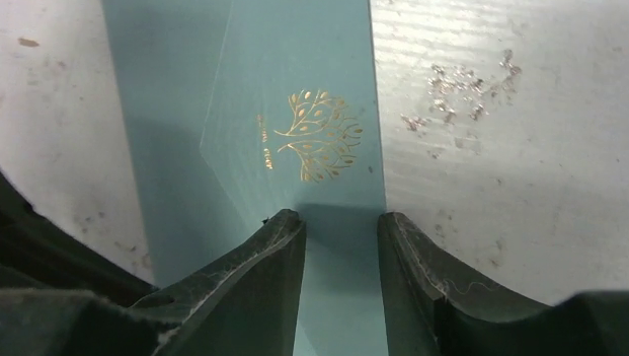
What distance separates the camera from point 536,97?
0.402 ft

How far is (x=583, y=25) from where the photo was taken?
0.114 m

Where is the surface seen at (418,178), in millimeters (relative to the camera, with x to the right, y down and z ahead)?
(35, 0, 143)

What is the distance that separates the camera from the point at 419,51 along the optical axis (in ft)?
0.439

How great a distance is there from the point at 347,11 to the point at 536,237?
0.306 ft

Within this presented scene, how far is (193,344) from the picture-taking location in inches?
2.05

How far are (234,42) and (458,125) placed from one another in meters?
0.085

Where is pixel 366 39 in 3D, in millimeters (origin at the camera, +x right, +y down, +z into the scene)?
(17, -45, 140)

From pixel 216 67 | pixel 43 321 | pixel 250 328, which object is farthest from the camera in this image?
pixel 216 67

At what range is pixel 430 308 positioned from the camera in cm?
6.8

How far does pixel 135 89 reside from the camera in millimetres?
186

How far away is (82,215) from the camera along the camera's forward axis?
0.218 metres

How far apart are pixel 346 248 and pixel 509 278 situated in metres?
0.056

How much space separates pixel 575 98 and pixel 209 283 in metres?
0.108

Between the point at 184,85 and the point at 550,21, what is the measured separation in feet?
0.428

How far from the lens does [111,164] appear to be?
0.202 metres

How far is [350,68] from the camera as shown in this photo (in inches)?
5.70

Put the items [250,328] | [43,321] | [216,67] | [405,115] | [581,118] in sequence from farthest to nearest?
[216,67] > [405,115] > [581,118] > [250,328] > [43,321]

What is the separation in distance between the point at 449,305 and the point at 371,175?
86mm

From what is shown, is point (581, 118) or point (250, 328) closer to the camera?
point (250, 328)

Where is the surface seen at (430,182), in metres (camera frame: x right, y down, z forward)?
(0.038, 0.001, 0.142)

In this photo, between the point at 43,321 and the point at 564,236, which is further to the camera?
the point at 564,236
